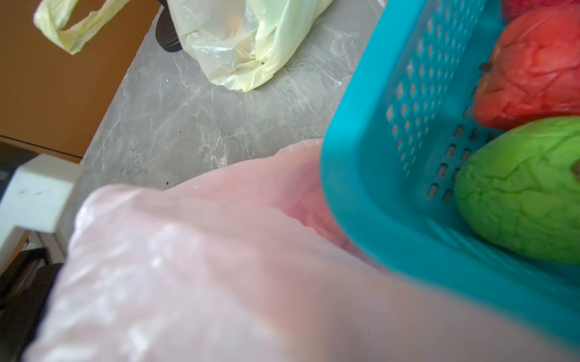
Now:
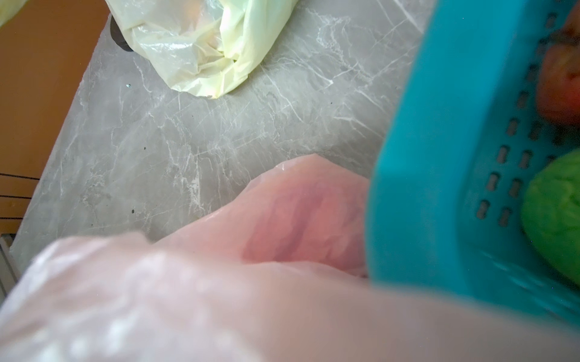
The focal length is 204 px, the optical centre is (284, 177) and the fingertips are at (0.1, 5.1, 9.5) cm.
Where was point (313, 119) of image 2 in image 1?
[323, 111]
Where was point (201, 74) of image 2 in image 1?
[235, 72]
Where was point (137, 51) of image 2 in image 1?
[188, 51]
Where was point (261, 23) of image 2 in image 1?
[288, 35]
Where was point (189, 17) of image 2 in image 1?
[231, 27]
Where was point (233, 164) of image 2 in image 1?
[256, 146]
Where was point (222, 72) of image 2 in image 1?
[252, 71]
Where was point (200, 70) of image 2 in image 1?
[235, 69]
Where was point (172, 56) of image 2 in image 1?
[216, 56]
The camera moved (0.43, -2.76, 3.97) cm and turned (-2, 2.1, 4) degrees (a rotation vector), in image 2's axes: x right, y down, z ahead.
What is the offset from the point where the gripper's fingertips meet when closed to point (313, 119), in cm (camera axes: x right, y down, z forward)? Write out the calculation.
In image 1: (323, 111)
Lens distortion: small, but non-square pixels can throw off triangulation
Depth ≈ 16.5 cm
Right of the camera ≈ 2.3 cm
Down from the camera ≈ -4.4 cm
From the fingertips = (right, down, depth) - fingertips = (2.3, -4.4, 16.5) - (0.1, 5.1, 9.5) = (2.2, -9.5, 7.0) cm
Would closing now pinch that exact spot? no
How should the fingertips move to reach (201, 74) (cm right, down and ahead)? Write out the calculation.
In image 1: (235, 72)
Lens distortion: small, but non-square pixels can throw off triangulation
Depth ≈ 17.7 cm
Right of the camera ≈ -7.2 cm
Down from the camera ≈ -8.4 cm
From the fingertips = (right, down, depth) - fingertips = (-7.2, -8.4, 17.7) - (0.1, 5.1, 9.5) = (-7.3, -13.5, 8.2) cm
Would closing now pinch that exact spot? no
